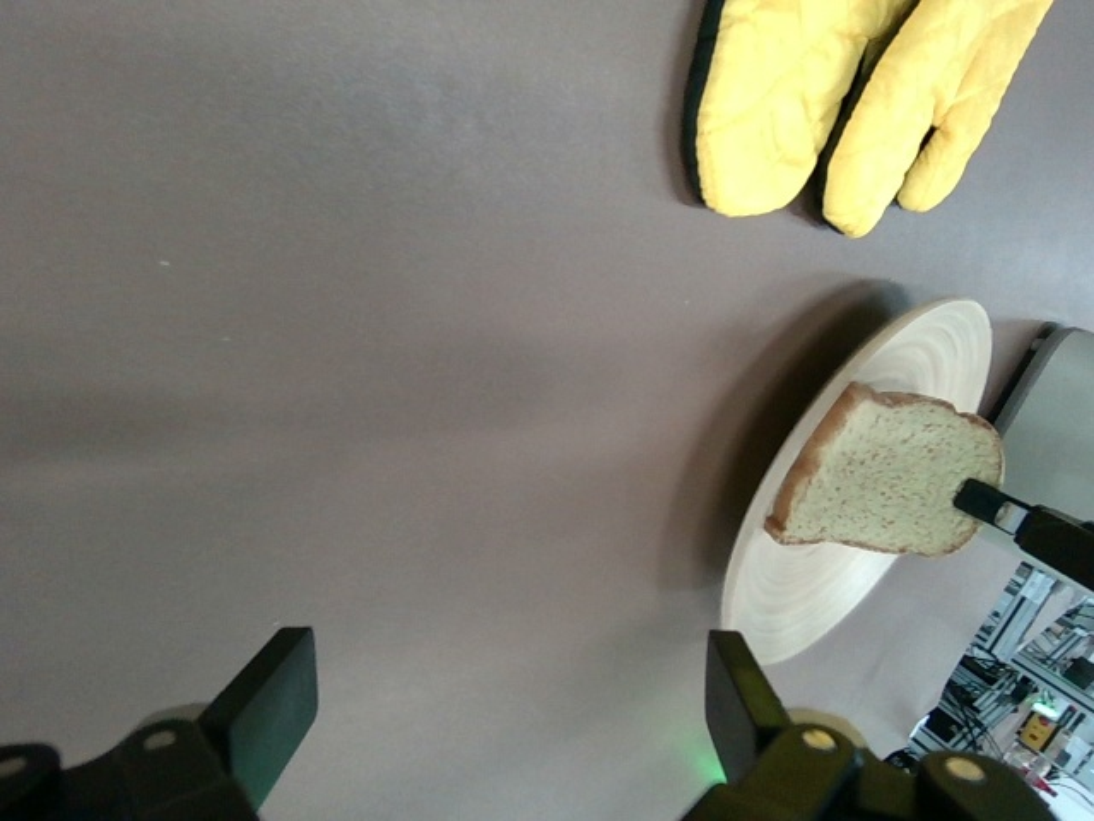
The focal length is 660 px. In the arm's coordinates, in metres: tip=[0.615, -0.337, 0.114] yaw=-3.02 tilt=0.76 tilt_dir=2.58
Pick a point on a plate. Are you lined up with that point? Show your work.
Plate: pixel (788, 594)
Going straight down, the gripper lands at: (334, 456)
Offset right in the picture ≈ 0.316 m
Offset up in the picture ≈ -0.256 m
Picture right, in the arm's axes = (cos(yaw), sin(yaw)) = (cos(-3.02), sin(-3.02)) = (-0.993, -0.121)
Picture up, in the arm's axes = (-sin(yaw), cos(yaw)) = (0.121, -0.993)
Move = offset right * picture right + offset up * picture up = 0.316 * (-0.993, -0.121) + (-0.256) * (0.121, -0.993) = (-0.345, 0.216) m
New position = tip + move = (0.615, -0.337) + (-0.345, 0.216) = (0.270, -0.121) m
Length of the move = sqrt((-0.345)^2 + 0.216^2) = 0.407 m
Lined up (within 0.02 m)? 0.407 >= 0.02, so no
